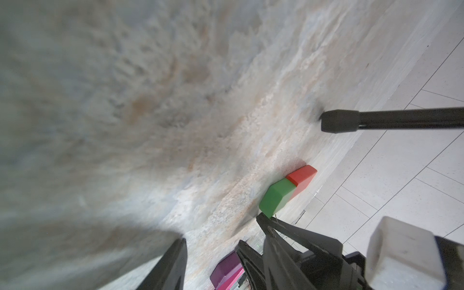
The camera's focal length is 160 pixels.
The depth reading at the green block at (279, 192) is 150mm.
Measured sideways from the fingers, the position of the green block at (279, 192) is 49mm right.
